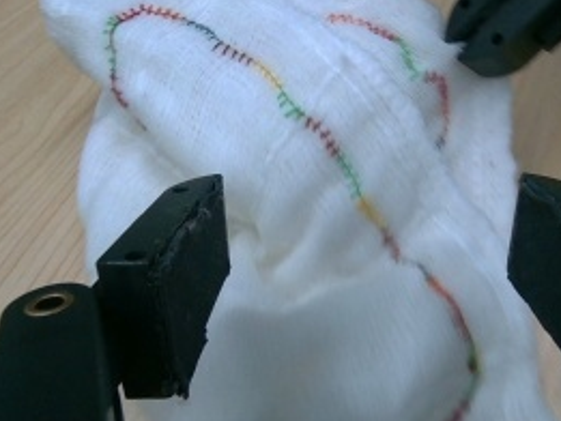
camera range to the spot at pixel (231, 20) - 13.2 cm
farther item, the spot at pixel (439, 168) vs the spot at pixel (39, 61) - the spot at pixel (39, 61)
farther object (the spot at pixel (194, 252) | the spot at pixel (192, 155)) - the spot at pixel (192, 155)
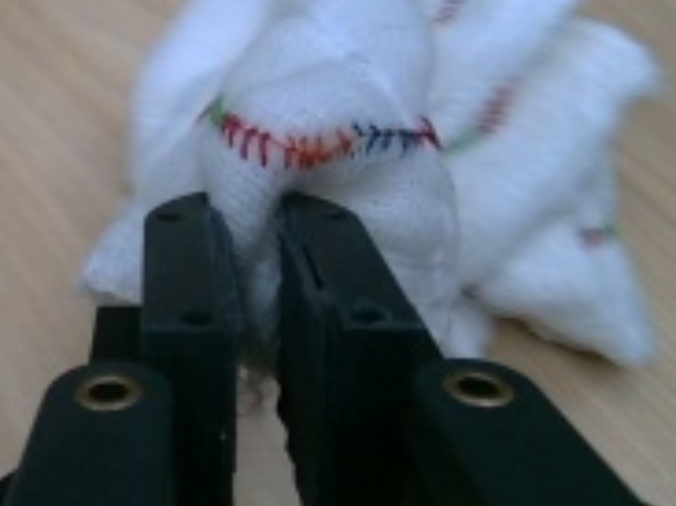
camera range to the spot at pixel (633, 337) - 20.2 cm
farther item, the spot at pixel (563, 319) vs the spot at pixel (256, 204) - the spot at pixel (563, 319)
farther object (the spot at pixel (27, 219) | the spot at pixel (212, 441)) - the spot at pixel (27, 219)
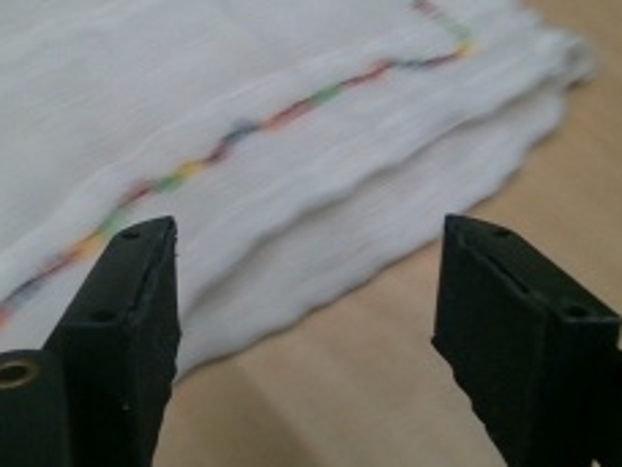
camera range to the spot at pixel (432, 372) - 15.7 cm
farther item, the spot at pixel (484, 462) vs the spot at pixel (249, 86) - the spot at pixel (249, 86)
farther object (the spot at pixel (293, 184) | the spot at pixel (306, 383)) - the spot at pixel (293, 184)
